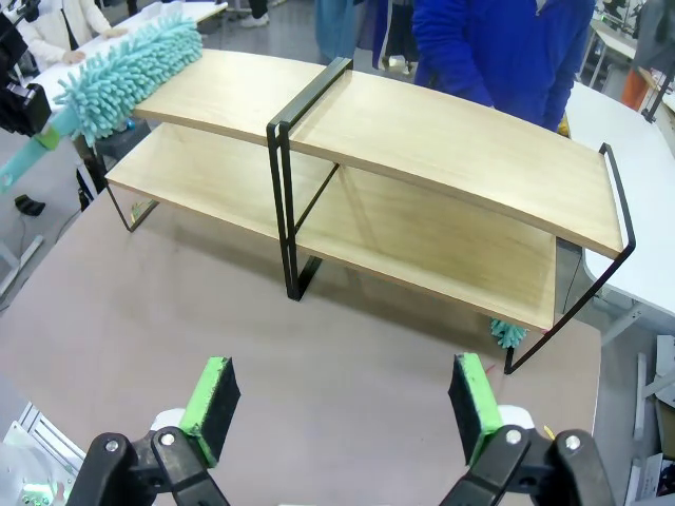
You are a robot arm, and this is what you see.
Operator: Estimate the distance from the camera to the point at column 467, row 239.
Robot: About 56 cm
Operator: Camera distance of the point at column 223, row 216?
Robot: About 57 cm
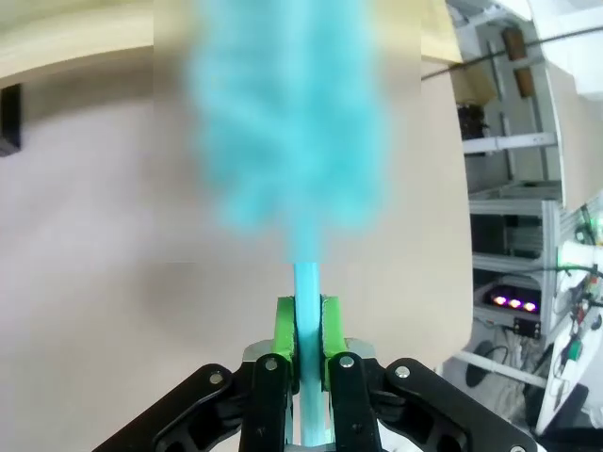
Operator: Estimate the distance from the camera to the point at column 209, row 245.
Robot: About 34 cm
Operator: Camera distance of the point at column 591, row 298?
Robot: About 136 cm
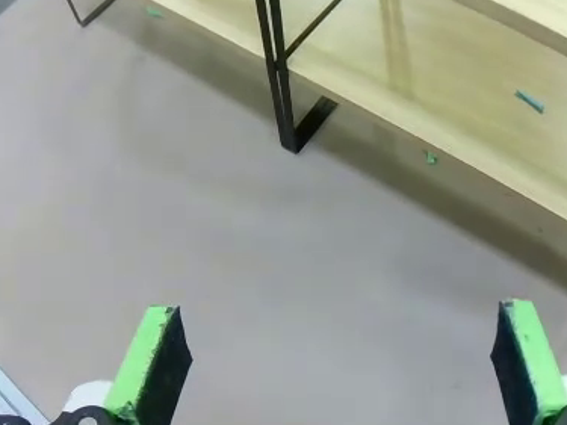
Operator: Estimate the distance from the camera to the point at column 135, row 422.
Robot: About 10 cm
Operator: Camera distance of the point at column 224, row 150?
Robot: About 66 cm
